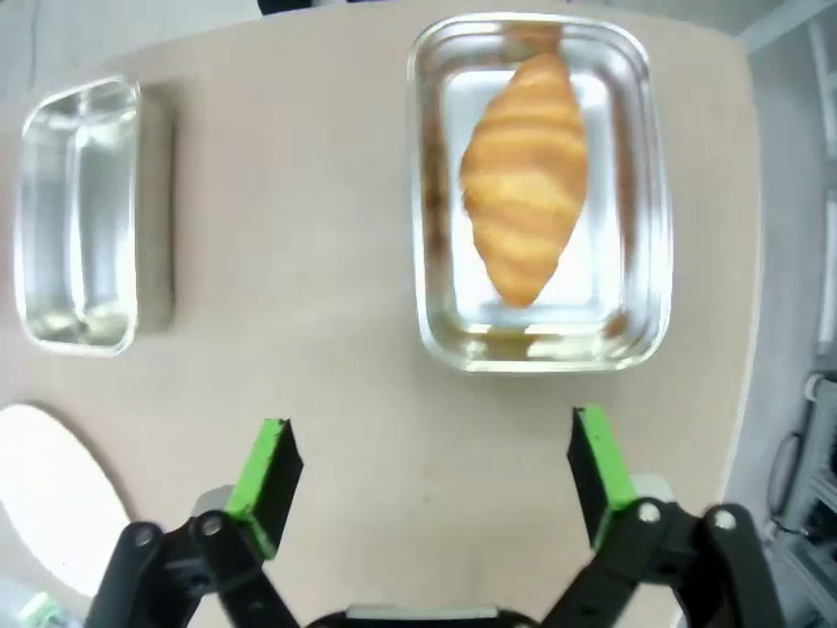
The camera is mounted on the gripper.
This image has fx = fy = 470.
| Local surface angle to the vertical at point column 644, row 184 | 0 degrees |
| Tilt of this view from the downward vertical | 11 degrees |
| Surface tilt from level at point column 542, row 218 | 21 degrees |
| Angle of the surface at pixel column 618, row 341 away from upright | 5 degrees |
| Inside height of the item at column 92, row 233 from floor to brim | 0.052 m |
